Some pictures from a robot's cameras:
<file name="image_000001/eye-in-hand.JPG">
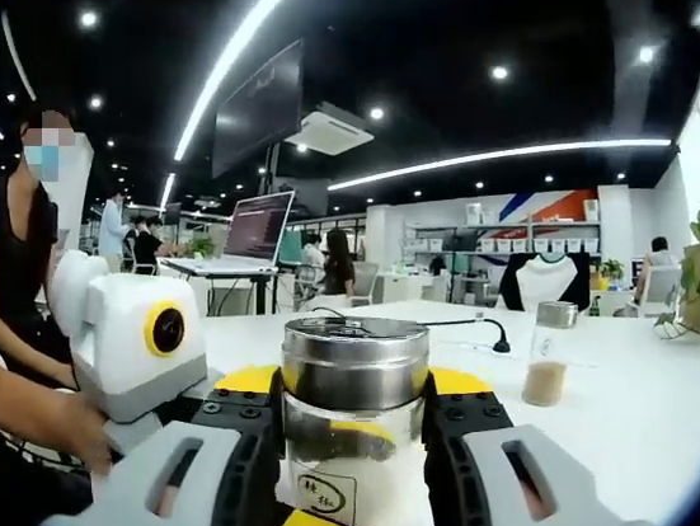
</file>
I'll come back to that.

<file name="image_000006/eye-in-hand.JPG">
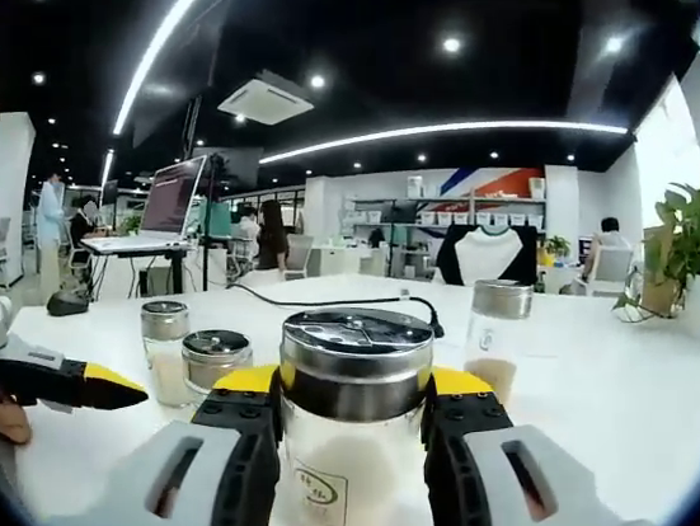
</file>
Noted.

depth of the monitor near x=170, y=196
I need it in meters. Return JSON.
{"value_m": 0.65}
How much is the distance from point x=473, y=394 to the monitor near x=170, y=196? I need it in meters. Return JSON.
{"value_m": 0.85}
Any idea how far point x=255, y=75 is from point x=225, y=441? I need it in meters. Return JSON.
{"value_m": 3.15}
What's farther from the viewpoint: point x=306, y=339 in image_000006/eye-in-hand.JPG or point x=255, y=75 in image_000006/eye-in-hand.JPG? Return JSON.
{"value": "point x=255, y=75 in image_000006/eye-in-hand.JPG"}
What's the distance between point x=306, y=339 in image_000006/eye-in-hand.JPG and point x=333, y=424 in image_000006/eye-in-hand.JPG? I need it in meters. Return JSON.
{"value_m": 0.03}
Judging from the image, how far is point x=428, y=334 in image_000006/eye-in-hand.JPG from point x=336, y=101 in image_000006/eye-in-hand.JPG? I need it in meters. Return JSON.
{"value_m": 4.01}
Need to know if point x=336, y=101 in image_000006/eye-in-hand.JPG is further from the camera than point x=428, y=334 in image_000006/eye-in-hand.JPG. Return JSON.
{"value": true}
